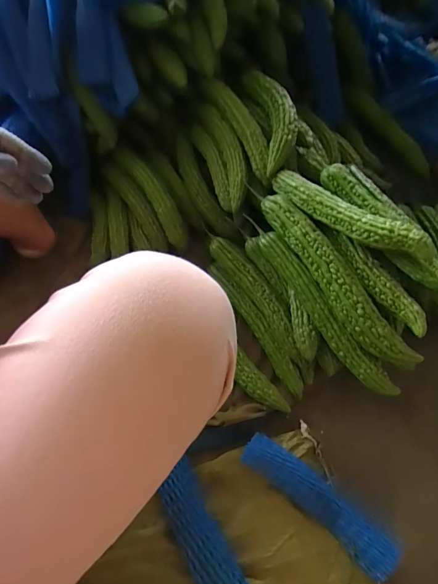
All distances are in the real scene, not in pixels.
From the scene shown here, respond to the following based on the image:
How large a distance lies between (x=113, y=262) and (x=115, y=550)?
45.4 centimetres

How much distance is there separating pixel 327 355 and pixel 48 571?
424mm

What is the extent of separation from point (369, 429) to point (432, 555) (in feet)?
0.569

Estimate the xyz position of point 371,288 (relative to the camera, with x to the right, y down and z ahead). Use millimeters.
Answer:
(215, -5, 493)

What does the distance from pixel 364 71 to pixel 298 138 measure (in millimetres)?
331

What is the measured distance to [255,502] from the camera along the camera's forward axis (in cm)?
52.0

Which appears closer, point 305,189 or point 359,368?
point 359,368

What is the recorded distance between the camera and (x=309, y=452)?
1.756ft

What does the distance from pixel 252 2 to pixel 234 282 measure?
1.598 feet

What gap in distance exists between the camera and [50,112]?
662 millimetres

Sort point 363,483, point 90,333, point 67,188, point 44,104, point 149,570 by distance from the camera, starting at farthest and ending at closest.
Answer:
point 67,188, point 44,104, point 363,483, point 149,570, point 90,333

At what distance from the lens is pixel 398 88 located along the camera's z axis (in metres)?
0.825

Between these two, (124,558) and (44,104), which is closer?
(124,558)

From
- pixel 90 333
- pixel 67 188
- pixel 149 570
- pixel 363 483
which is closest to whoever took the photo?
pixel 90 333

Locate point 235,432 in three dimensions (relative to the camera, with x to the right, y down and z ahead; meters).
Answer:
(0.026, 0.225, 0.558)

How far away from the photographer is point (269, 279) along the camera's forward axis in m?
0.619

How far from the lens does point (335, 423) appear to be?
57.1 cm

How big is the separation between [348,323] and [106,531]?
1.226 feet

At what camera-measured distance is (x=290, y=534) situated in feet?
1.640

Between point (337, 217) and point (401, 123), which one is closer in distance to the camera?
point (337, 217)

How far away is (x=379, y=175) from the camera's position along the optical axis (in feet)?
2.689

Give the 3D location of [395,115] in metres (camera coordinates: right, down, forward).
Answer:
(0.407, -0.406, 0.804)

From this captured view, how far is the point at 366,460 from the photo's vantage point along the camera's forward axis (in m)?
0.548
